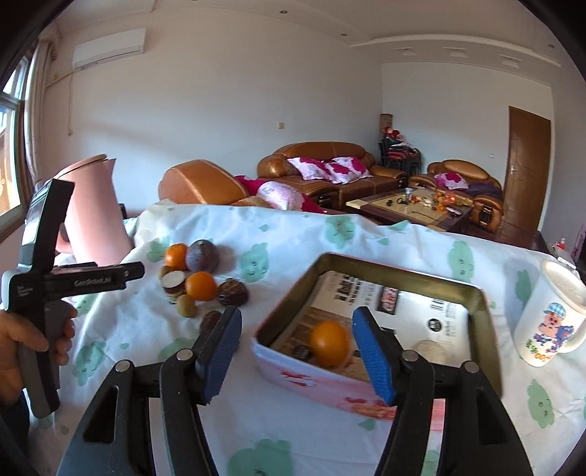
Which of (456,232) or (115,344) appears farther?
(456,232)

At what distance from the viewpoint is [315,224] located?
0.31m

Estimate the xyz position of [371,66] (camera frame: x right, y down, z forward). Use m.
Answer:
(1.490, -3.665, 3.116)

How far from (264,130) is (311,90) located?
104.8 centimetres

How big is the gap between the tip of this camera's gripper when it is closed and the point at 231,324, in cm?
4.5

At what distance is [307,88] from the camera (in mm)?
2599

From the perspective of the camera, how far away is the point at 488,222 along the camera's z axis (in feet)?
7.27

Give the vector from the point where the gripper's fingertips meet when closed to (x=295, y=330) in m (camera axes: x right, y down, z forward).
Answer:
(-0.001, 0.042, 0.089)

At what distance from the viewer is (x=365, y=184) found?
103.58 inches

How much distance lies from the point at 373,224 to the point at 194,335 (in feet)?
0.93

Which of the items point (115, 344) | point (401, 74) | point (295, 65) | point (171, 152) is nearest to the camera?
point (115, 344)

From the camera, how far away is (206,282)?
0.26 m

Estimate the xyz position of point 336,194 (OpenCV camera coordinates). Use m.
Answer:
(0.422, -0.604, 2.254)

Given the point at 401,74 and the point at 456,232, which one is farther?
the point at 401,74

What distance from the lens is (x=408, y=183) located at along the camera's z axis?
10.292 feet

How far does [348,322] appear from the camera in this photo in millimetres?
225

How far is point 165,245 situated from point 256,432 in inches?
13.55

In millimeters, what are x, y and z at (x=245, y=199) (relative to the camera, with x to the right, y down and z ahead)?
(-278, -295, 1207)

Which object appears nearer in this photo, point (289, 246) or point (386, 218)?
point (289, 246)

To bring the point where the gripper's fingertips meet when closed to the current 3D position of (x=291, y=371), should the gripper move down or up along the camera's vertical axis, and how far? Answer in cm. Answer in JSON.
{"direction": "down", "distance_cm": 4.7}

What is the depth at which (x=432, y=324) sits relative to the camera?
0.682ft

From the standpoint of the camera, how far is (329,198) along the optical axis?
221.3 cm

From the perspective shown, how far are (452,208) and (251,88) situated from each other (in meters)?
2.54

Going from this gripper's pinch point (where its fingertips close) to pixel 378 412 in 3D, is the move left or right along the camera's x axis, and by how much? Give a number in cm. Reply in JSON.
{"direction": "right", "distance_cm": 5.9}

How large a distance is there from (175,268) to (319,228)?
224 millimetres

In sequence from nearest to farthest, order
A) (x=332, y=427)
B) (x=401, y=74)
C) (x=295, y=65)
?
(x=332, y=427) < (x=295, y=65) < (x=401, y=74)

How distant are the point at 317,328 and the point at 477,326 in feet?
0.59
